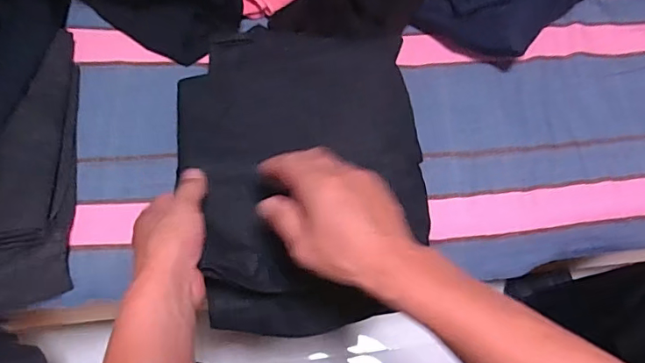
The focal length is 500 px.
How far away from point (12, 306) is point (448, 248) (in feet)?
1.50

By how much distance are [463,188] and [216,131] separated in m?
0.29

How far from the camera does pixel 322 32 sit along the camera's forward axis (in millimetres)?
628

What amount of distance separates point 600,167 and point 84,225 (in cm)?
60.1

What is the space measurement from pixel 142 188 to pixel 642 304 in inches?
21.53

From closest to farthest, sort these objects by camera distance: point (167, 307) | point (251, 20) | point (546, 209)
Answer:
1. point (167, 307)
2. point (546, 209)
3. point (251, 20)

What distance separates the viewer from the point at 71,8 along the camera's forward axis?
25.00 inches

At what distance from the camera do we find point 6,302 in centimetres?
48.3

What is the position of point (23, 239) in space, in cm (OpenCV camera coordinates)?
(-29.8, 5.8, 49.9)

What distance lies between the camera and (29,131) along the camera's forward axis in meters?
0.56

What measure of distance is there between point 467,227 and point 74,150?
0.46 metres

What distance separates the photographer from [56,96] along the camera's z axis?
58.6 cm

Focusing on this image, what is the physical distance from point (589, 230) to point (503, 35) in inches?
10.24

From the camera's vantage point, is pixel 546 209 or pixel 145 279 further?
pixel 546 209

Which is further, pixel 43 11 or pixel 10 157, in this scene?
pixel 43 11

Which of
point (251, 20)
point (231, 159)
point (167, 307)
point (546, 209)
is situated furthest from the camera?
point (251, 20)

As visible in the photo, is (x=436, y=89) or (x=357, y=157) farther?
(x=436, y=89)

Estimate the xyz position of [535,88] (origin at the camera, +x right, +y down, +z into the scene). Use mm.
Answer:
(275, -119, 645)

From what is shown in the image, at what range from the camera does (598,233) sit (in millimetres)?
613

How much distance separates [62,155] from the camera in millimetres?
566

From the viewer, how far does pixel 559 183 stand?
594mm

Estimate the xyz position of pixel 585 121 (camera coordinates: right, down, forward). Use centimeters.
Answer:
(33.0, -7.5, 62.9)

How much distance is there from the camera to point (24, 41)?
590mm
